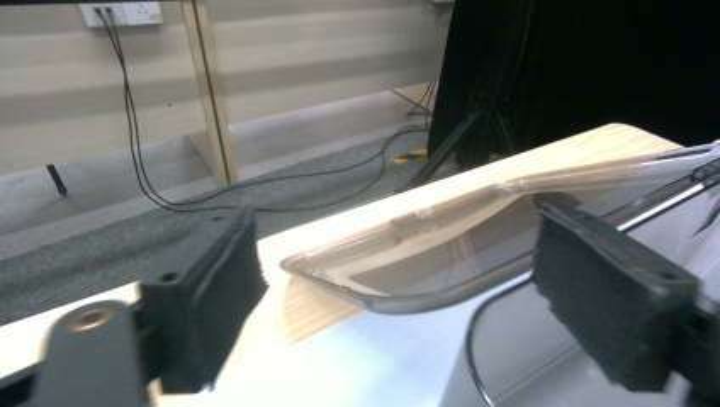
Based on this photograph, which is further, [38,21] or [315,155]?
[315,155]

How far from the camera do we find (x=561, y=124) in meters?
1.317

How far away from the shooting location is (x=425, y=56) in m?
1.581

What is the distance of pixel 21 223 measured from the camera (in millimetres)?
1192

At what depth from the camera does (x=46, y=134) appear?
0.975 m

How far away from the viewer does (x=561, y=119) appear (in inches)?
51.57

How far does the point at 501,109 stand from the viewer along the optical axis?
1.342 meters

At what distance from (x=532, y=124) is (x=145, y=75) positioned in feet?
4.310

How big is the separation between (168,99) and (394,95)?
1.333 meters

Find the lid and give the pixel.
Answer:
(425, 255)

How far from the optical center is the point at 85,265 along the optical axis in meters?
1.083

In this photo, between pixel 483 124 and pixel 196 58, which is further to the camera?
pixel 483 124

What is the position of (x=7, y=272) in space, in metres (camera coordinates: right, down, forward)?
(-1.009, 0.195, 1.048)

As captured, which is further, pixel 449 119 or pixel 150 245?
pixel 449 119

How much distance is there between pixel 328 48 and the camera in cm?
131.5

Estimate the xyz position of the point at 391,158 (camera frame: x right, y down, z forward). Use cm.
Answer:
(13.8, -20.4, 166.0)

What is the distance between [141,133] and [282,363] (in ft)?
3.772

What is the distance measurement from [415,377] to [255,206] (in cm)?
123.5
